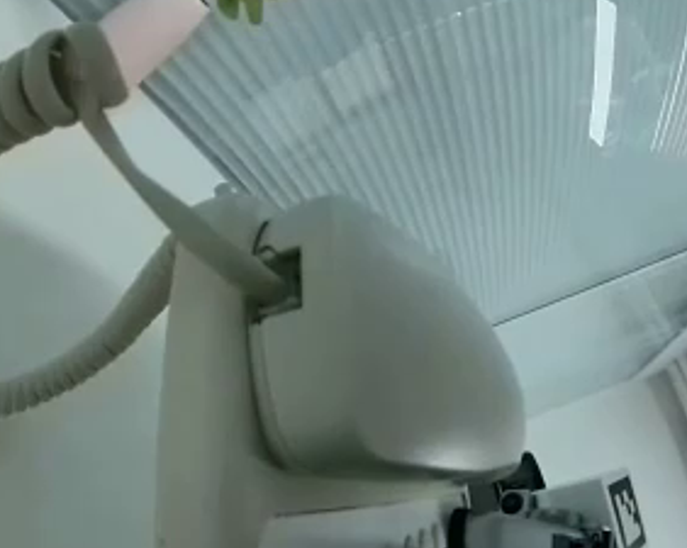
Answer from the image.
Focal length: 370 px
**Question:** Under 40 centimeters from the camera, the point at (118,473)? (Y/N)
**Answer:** Y

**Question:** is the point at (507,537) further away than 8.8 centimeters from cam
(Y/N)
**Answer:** Y

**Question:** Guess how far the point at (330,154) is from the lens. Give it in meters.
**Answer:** I'd estimate 0.588 meters.

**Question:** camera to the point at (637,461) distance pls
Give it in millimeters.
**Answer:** It's roughly 2191 millimeters from the lens.

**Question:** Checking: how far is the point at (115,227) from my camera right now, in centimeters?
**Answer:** About 25.4 centimeters from the camera.

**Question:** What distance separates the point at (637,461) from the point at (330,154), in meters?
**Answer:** Best guess: 3.246 meters.

